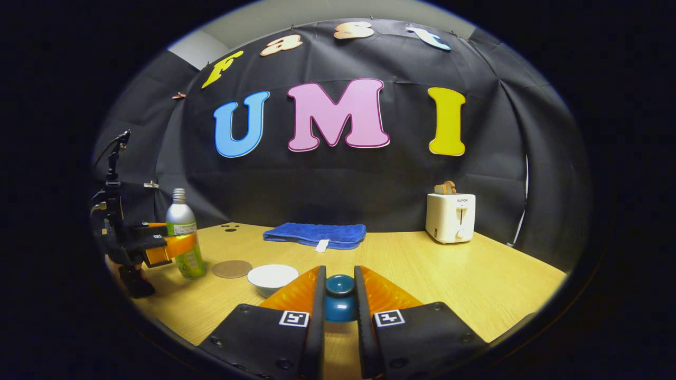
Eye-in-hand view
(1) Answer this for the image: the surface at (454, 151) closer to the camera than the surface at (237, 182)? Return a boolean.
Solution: True
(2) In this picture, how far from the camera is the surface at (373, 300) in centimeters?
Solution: Roughly 8.3 centimeters.
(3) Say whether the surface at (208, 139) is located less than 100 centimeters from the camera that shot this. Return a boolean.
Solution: True
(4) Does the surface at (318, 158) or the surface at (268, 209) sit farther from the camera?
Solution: The surface at (268, 209).
